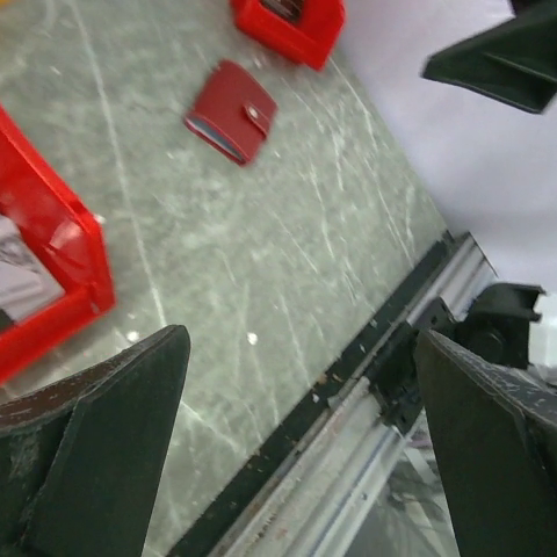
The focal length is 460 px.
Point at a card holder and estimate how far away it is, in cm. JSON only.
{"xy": [232, 113], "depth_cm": 44.9}
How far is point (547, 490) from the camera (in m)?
0.067
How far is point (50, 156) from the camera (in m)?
0.339
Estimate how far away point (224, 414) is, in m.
0.364
